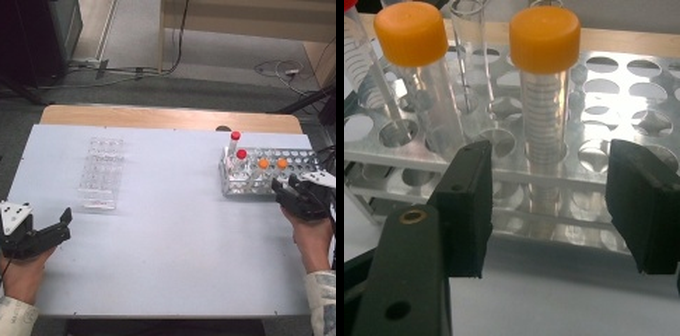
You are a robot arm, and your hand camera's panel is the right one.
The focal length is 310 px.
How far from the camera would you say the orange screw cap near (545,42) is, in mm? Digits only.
83

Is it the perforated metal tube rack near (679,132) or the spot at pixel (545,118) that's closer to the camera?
spot at pixel (545,118)

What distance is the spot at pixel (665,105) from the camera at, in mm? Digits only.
146

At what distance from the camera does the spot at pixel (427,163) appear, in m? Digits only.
0.135

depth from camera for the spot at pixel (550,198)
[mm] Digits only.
138

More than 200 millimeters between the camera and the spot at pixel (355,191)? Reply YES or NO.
NO

